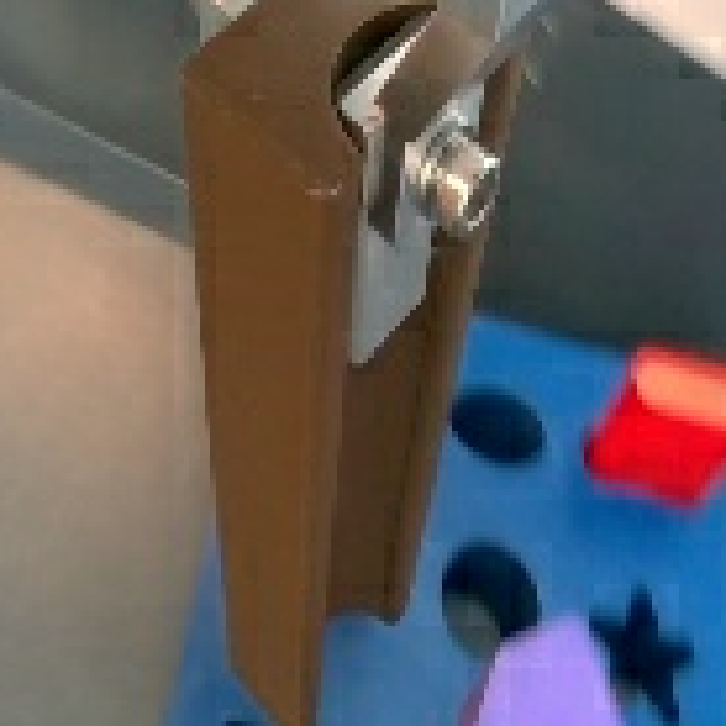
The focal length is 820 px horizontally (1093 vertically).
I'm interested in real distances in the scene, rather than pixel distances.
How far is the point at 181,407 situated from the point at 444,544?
0.152m

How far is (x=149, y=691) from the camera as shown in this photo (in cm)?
36.4

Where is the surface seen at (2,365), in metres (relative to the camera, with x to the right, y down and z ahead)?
(-0.192, 0.001, 0.421)

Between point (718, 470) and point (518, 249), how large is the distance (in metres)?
0.136

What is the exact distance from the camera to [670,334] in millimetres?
444

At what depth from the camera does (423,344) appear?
167mm

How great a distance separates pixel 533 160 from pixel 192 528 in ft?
0.720

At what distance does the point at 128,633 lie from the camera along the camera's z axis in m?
0.373

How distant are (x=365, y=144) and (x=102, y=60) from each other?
0.401 meters

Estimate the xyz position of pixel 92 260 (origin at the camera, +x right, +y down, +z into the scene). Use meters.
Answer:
(-0.154, -0.044, 0.456)

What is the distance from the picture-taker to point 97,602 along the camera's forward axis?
37.7cm

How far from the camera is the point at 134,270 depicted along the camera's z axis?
1.499 ft

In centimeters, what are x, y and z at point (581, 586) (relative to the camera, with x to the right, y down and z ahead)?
(9.4, 7.3, 36.4)

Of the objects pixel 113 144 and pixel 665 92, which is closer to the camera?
pixel 665 92

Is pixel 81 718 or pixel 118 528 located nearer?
pixel 81 718

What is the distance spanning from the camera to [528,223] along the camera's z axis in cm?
44.1

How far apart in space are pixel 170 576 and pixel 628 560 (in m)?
0.211

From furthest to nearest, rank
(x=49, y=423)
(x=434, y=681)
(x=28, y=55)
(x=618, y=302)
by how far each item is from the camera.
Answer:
(x=28, y=55) → (x=618, y=302) → (x=49, y=423) → (x=434, y=681)

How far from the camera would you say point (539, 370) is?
16.06 inches

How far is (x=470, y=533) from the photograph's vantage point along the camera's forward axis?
36.7cm

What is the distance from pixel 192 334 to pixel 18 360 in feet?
0.306

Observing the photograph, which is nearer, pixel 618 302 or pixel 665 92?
pixel 665 92

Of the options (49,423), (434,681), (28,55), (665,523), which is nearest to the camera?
(434,681)
